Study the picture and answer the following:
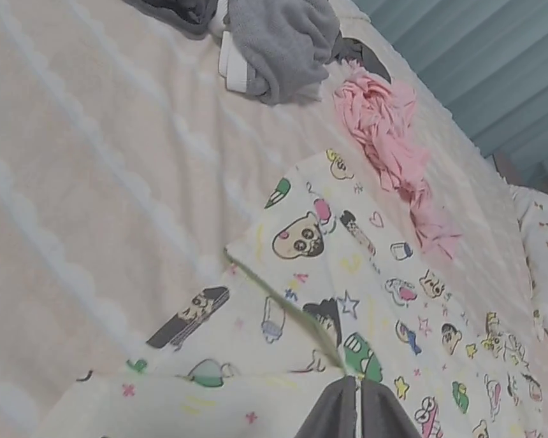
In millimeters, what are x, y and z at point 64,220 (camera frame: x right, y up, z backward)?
(-138, -1, -208)

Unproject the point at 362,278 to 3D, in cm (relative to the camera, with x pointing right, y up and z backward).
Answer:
(8.6, -6.0, -31.7)

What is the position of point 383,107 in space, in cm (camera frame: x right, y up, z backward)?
(17.4, 18.3, -50.0)

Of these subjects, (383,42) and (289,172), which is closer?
(289,172)

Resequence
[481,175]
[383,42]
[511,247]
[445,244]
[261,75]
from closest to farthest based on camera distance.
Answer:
1. [261,75]
2. [445,244]
3. [511,247]
4. [481,175]
5. [383,42]

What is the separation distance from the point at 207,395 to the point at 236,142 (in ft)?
0.75

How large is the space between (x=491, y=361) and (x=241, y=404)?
39.0cm

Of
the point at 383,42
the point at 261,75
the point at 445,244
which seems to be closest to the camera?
the point at 261,75

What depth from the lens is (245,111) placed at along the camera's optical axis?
367mm

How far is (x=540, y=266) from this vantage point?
701 millimetres

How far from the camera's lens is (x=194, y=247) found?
0.25 metres

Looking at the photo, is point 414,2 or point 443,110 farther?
point 414,2

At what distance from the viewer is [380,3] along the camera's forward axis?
48.66 inches

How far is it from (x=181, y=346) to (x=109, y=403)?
0.196 ft

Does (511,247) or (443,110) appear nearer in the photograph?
(511,247)

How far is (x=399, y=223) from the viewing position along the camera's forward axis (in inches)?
17.59

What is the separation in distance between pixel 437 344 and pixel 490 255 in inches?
15.37

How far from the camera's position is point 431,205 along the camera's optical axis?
45.9 cm

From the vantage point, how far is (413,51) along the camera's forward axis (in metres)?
1.29

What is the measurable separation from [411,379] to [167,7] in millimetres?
494

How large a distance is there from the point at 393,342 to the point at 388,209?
0.21 meters

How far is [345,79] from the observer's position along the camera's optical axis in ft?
1.90

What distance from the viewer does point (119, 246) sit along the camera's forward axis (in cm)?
22.2
